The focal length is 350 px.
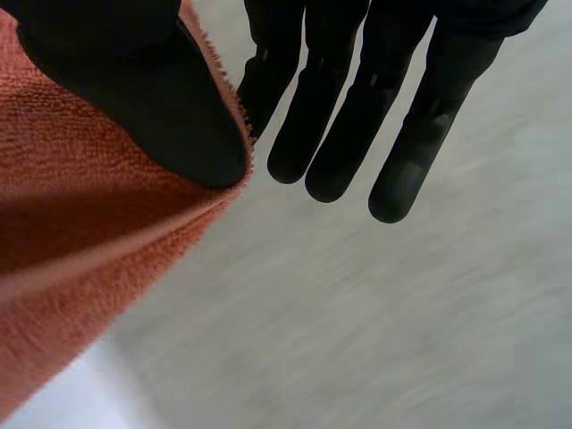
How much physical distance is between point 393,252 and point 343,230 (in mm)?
84

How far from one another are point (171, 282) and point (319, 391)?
0.271 metres

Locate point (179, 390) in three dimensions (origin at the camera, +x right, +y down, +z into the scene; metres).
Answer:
(-0.151, 0.260, 0.510)

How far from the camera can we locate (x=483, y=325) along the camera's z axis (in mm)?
532

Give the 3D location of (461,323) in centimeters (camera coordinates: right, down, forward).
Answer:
(27.1, 16.9, 53.1)

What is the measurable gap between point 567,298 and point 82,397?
0.734 metres

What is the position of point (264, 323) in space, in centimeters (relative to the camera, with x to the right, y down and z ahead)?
(-2.8, 16.6, 52.4)

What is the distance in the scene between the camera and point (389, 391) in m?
0.516

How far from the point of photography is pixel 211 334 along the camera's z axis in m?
0.520

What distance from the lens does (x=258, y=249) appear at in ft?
1.761

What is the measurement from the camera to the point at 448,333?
1.735ft

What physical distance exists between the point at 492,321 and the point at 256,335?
358 millimetres

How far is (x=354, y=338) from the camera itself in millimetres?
524

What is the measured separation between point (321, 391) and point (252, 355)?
0.373 ft

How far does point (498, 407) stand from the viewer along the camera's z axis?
518 millimetres

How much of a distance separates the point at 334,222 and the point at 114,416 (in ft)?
1.402

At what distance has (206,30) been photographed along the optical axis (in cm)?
57.2

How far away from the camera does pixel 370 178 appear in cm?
55.4
